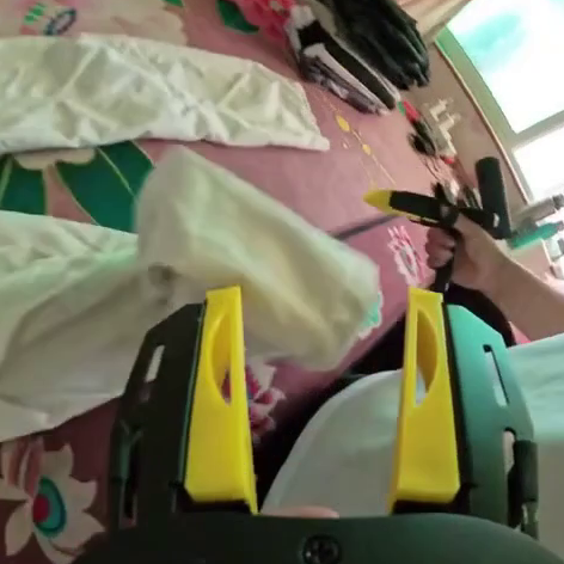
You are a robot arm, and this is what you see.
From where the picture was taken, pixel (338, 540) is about 5cm away.
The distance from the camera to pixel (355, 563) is 4cm.
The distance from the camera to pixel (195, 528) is 5cm.
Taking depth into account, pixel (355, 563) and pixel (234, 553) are 2cm apart.
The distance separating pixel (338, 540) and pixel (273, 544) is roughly 1cm.
